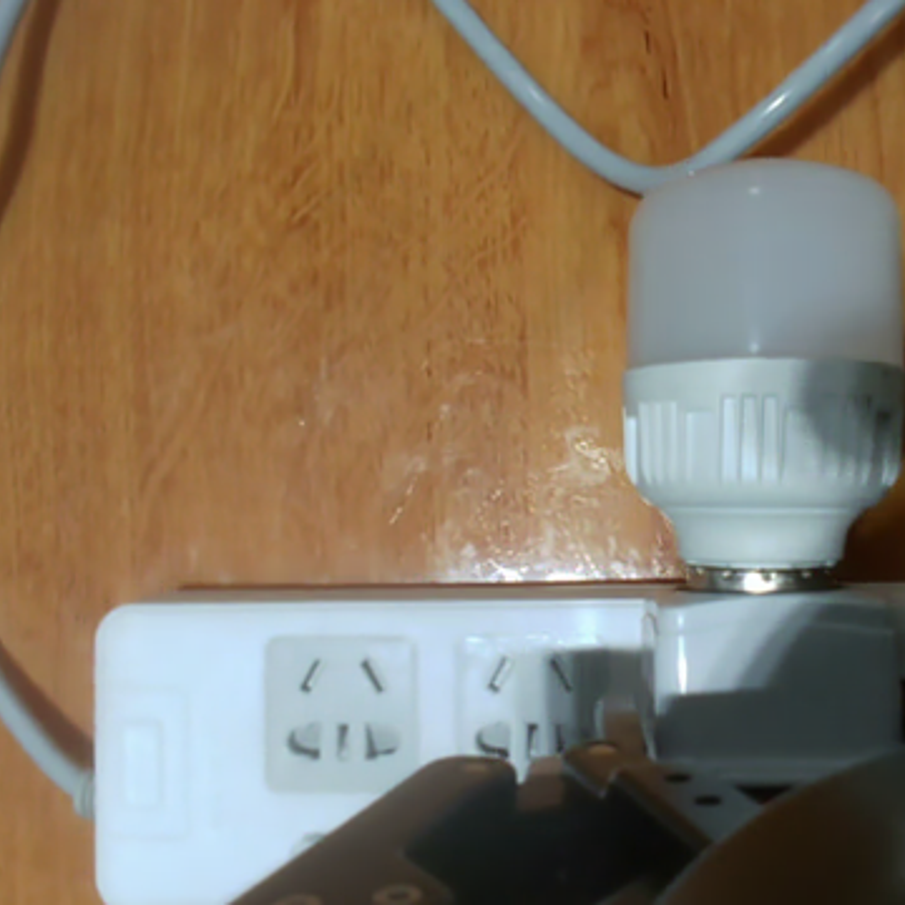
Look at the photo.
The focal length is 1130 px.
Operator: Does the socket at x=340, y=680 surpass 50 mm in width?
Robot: No.
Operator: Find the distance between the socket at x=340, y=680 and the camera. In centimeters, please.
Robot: The distance between the lens and the socket at x=340, y=680 is 24.9 cm.
